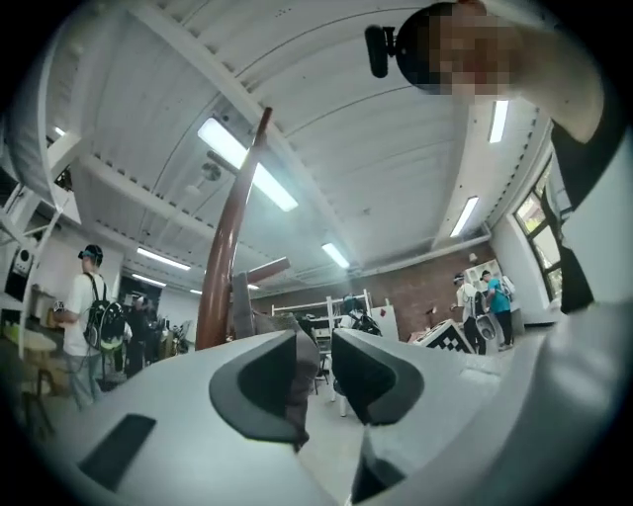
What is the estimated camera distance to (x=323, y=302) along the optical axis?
4.550m

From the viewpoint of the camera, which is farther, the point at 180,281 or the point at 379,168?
the point at 180,281

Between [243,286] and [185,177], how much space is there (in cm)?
225.3

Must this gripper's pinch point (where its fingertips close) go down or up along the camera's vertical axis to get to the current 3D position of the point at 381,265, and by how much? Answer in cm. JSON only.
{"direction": "down", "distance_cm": 29.7}

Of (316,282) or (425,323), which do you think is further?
(316,282)

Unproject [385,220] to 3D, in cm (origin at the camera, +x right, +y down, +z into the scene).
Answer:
(131.6, -62.5, 267.2)

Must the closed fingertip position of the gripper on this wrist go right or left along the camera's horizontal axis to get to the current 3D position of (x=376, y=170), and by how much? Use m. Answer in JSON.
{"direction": "right", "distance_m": 0.761}

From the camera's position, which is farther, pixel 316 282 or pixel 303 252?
pixel 316 282

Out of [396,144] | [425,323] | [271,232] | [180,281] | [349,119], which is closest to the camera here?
[349,119]

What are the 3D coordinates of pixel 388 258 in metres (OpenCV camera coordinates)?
(2.122, 0.147, 4.161)

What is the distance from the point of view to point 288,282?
4.695m

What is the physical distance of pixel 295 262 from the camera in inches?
160.28

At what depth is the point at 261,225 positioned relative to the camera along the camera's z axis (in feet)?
8.297

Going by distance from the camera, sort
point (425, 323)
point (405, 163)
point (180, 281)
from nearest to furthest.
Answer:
point (405, 163)
point (425, 323)
point (180, 281)

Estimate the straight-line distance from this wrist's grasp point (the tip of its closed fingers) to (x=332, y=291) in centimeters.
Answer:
470.2

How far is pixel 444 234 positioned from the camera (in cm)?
319.9

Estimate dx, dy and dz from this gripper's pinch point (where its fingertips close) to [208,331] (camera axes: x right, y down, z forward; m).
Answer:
(-0.122, 0.029, 0.016)

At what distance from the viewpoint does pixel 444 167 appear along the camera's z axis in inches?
61.06

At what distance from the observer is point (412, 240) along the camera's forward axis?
11.283 feet

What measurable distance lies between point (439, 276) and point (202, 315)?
493.5cm

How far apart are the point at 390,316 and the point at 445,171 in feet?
11.268

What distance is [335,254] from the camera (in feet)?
9.492

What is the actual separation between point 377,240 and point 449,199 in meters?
1.720

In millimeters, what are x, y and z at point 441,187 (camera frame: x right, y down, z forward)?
(2022, -1073, 1879)

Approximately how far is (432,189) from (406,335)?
352.0 centimetres

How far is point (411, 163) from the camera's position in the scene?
1570 mm

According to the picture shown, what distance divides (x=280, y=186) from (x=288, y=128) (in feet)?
1.923
